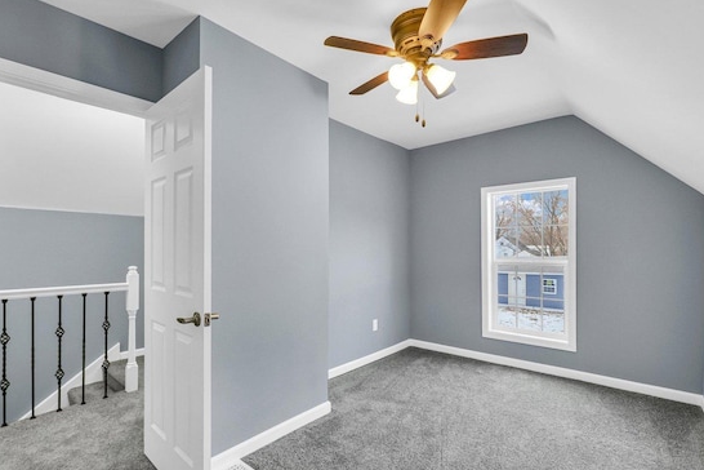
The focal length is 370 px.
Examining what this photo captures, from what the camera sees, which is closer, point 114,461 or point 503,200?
point 114,461

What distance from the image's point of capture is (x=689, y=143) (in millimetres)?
2137

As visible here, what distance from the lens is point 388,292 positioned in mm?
4302

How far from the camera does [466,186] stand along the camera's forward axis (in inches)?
166

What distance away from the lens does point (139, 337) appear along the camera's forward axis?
172 inches

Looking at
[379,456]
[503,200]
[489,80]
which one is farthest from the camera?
[503,200]

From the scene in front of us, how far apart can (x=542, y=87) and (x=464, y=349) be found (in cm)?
278

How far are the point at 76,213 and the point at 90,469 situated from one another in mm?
3009

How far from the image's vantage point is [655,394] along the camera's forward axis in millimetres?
3207

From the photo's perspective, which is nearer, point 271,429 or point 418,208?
point 271,429

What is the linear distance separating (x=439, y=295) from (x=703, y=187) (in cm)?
248

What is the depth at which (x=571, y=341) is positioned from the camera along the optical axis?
3.59 metres

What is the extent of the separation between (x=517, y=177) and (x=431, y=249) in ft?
4.10

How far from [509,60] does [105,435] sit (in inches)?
146

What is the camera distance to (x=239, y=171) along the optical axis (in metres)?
2.19

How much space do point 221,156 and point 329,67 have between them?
107 cm

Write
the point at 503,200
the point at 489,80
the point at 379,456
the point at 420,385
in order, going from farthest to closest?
1. the point at 503,200
2. the point at 420,385
3. the point at 489,80
4. the point at 379,456

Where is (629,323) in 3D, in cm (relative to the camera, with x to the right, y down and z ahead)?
(243, 77, 333)

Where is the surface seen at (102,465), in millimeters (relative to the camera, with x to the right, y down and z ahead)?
(-1448, 1332, 2071)

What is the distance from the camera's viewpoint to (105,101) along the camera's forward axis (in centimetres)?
196

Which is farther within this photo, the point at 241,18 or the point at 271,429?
the point at 271,429

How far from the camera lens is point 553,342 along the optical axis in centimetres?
369

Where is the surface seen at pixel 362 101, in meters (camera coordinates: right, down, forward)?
(0.09, -1.17, 3.18)
